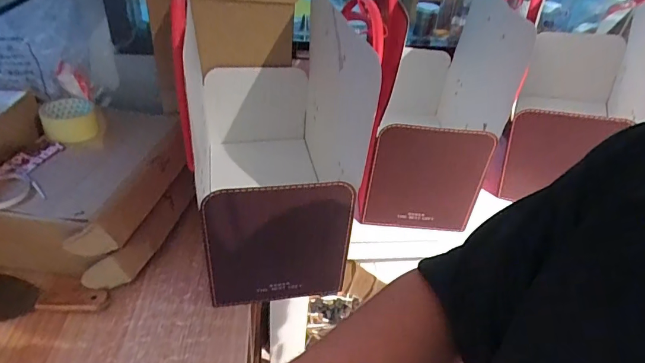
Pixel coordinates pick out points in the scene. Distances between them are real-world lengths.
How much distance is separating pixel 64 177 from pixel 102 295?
0.178 m

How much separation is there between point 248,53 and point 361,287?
83.6 cm

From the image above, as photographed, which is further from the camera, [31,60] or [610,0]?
[610,0]

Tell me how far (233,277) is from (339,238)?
15.7 centimetres

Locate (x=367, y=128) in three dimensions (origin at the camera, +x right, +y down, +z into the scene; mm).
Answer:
(76, -90, 709)

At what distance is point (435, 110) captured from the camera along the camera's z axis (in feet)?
3.354

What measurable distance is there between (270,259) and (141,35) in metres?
0.548

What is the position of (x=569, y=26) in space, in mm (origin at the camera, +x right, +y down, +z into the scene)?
(674, -423, 1146)

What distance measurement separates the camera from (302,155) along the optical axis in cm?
88.3

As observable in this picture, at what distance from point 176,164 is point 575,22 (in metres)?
1.104

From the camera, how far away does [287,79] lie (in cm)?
75.0

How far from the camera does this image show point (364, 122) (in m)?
0.691

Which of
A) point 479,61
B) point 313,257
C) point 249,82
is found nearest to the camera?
point 313,257

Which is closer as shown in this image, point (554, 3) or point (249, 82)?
point (249, 82)

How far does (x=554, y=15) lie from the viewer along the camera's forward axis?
3.670ft

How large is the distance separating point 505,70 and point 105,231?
3.136 feet

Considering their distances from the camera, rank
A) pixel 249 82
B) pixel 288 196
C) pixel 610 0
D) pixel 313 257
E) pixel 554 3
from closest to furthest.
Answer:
pixel 288 196, pixel 313 257, pixel 249 82, pixel 554 3, pixel 610 0

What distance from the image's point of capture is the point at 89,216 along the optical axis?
0.547m

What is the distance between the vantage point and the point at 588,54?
1089mm

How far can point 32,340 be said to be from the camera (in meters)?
0.543

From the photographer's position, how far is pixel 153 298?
1.975ft

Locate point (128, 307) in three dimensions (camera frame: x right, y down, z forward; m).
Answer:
(-0.279, 0.181, 0.605)

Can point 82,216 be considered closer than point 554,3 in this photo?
Yes
